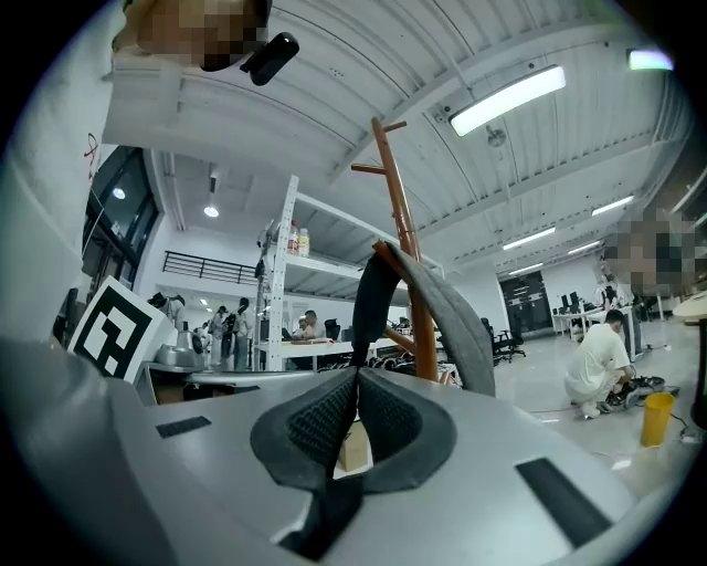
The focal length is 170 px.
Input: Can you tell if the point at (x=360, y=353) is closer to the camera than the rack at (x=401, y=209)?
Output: Yes.
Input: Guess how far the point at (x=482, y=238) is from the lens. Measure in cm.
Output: 317.7 cm.
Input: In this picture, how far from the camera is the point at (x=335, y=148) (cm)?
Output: Maybe 148.9 cm.
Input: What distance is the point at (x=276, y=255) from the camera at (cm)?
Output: Depth: 71.5 cm.
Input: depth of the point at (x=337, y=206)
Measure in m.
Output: It's 2.369 m away.
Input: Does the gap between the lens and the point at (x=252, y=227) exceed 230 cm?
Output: Yes.
